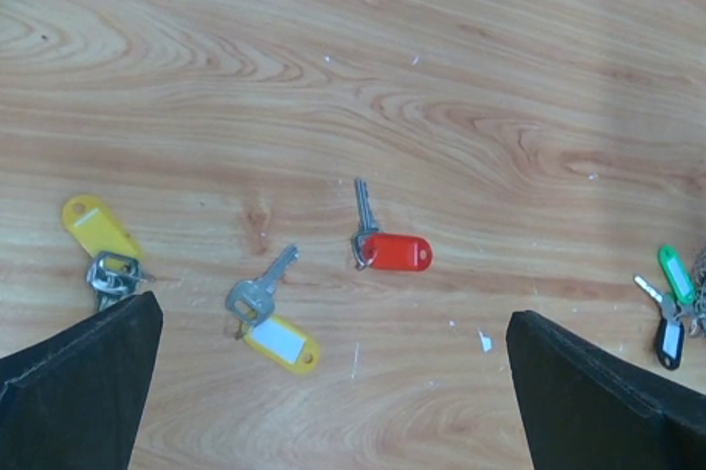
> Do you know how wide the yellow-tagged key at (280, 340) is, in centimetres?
2.1 centimetres
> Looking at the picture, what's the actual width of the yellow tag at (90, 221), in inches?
0.8 inches
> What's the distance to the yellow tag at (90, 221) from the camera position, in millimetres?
308 millimetres
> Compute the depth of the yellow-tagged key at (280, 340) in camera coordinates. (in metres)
0.339 metres
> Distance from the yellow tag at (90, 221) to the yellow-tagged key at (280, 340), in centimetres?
11.9 centimetres
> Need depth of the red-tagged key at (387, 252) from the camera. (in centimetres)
37.0 centimetres
